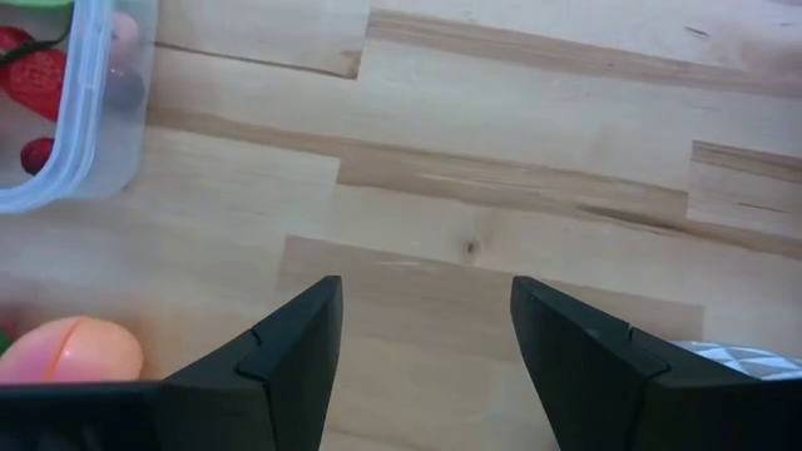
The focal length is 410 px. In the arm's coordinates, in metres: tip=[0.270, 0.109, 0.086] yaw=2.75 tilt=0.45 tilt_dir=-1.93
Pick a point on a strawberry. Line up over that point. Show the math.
Strawberry: at (34, 155)
Where the gripper would land: (421, 277)
Offset right in the picture ≈ -0.184 m
Offset up in the picture ≈ 0.057 m
Picture right, in the arm's axes = (cos(yaw), sin(yaw)) = (cos(2.75), sin(2.75)) = (-0.924, 0.382)
Picture up, in the arm's axes = (-sin(yaw), cos(yaw)) = (-0.382, -0.924)
Move = offset right · picture right + offset up · picture up = -0.184 · (-0.924, 0.382) + 0.057 · (-0.382, -0.924) = (0.148, -0.123) m
Target = tip + move = (0.270, 0.109) + (0.148, -0.123) = (0.418, -0.014) m
Length of the move = √(0.148² + (-0.123)²) = 0.192 m
Lined up to begin with (within 0.02 m)? 0.192 ≥ 0.02, so no
